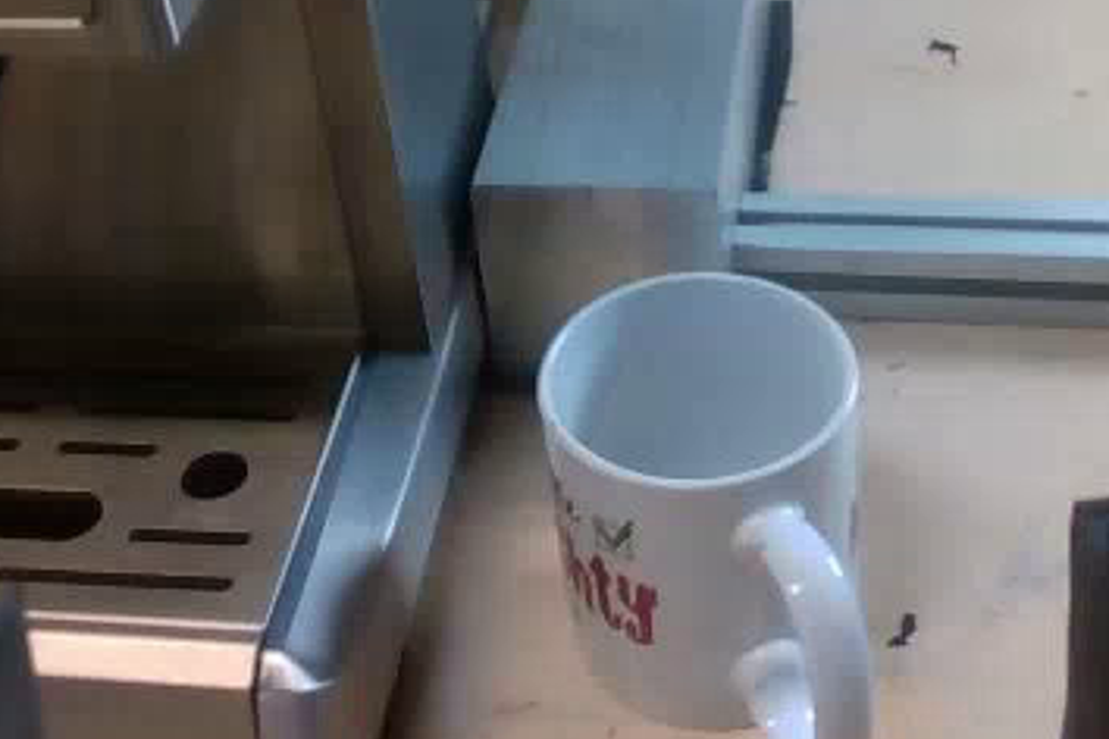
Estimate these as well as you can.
I'd like the distance from the camera to the espresso machine near x=23, y=289. Answer in a sentence. The depth of the espresso machine near x=23, y=289 is 23.0 inches.
What's the distance to the mug near x=700, y=389 from the camera position? Answer in a sentence. The camera sees the mug near x=700, y=389 at a depth of 21.0 inches.
Check the length of the mug near x=700, y=389. Answer in a sentence. Measured end to end, the mug near x=700, y=389 is approximately 4.7 inches.
is the mug near x=700, y=389 thinner than 1.3 inches across No.
